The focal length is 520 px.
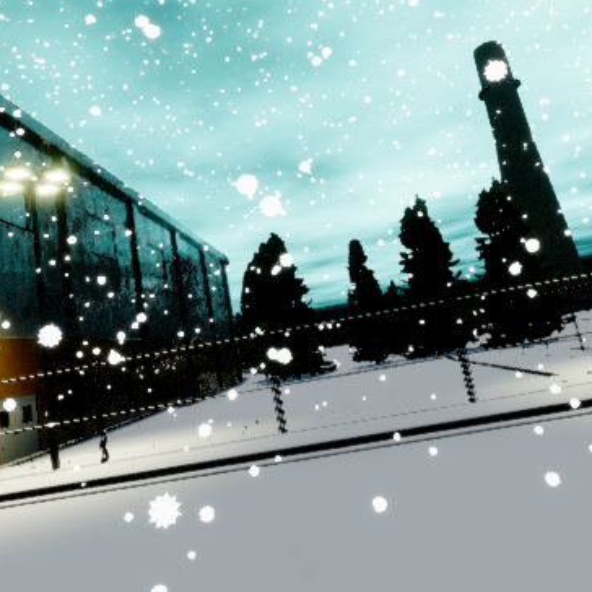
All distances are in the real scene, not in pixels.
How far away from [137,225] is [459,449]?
105 feet

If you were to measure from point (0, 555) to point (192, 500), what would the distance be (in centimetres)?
346

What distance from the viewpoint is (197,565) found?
7.43 m

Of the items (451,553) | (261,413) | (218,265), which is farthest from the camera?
(218,265)

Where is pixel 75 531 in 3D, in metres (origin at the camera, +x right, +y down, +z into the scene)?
(-4.20, 4.38, 10.23)

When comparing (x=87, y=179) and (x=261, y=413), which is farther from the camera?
(x=87, y=179)

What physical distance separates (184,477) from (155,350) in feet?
89.3

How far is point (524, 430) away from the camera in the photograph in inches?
476

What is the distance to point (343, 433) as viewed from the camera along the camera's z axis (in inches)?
557

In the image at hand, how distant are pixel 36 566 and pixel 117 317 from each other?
26.2 m

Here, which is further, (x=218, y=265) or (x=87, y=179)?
(x=218, y=265)

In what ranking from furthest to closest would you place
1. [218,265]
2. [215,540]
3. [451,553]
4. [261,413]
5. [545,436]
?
[218,265] > [261,413] > [545,436] > [215,540] > [451,553]

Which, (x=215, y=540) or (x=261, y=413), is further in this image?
(x=261, y=413)

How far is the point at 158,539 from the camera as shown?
29.1 ft

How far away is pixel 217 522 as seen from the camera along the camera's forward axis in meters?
9.19

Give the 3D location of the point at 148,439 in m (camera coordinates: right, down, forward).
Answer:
(-6.03, 5.72, 21.63)

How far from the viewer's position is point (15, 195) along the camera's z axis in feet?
79.5

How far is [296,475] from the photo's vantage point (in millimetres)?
11543

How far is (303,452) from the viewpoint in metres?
13.4

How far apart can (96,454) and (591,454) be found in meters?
15.5

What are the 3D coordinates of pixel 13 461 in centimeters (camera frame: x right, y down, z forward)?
(-1156, 662, 2166)

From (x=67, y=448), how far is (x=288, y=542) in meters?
19.5

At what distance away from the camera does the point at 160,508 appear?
97.9 inches
